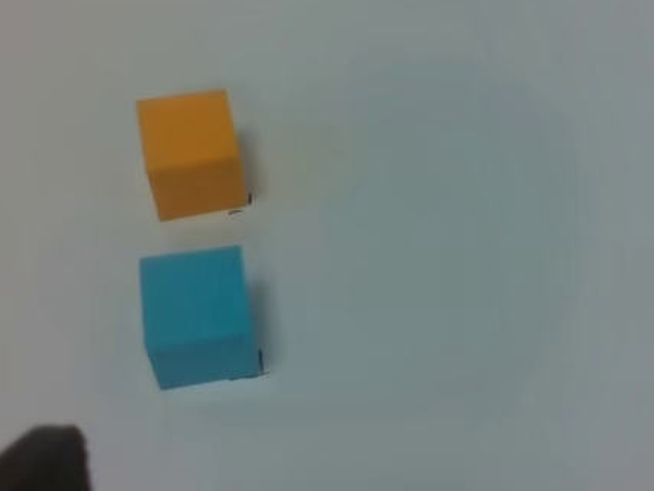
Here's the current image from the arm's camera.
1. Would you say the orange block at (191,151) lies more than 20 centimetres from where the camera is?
Yes
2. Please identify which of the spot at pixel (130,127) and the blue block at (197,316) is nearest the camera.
blue block at (197,316)
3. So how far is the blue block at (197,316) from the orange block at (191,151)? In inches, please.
3.2
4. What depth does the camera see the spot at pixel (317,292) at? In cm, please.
41.5
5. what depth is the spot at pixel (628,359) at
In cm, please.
39.7
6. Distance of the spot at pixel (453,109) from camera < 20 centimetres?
No
